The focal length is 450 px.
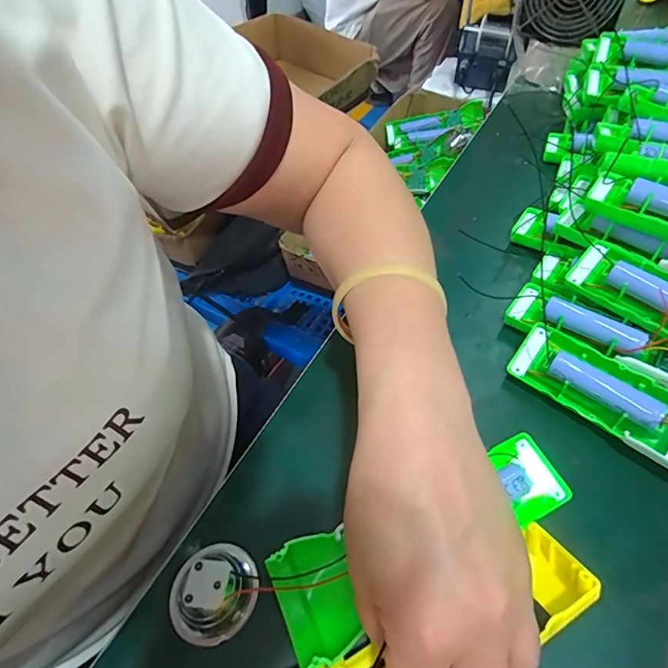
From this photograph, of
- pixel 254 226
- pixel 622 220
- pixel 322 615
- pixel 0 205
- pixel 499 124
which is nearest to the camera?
pixel 0 205

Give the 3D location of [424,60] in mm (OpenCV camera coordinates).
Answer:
(389, -1165, 1817)

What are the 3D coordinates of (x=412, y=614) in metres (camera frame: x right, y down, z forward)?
(0.027, 0.093, 0.155)

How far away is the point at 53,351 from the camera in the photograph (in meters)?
0.165

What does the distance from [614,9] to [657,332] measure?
0.481 meters

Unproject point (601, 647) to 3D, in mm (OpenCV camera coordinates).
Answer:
(132, 154, 224)

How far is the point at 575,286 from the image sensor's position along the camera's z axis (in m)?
0.316

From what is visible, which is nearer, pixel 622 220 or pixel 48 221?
pixel 48 221

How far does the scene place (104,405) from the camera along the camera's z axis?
0.609ft

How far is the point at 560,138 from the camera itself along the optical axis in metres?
0.483

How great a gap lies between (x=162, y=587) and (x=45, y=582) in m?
0.071

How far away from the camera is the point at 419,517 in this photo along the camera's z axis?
16.3 cm

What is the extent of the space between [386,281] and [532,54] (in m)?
0.581

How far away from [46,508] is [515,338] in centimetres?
30.0

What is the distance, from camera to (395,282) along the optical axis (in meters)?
0.224

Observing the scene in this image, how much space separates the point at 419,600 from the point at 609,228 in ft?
0.987

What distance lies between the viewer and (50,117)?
14.8cm

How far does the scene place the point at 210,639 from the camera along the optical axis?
0.236 meters

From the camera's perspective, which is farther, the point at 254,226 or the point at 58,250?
the point at 254,226

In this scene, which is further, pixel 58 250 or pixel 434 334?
pixel 434 334

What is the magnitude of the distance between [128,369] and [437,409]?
4.99 inches

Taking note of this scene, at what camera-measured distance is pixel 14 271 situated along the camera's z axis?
157 millimetres

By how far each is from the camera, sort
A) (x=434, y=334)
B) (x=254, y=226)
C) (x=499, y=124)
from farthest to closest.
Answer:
1. (x=254, y=226)
2. (x=499, y=124)
3. (x=434, y=334)
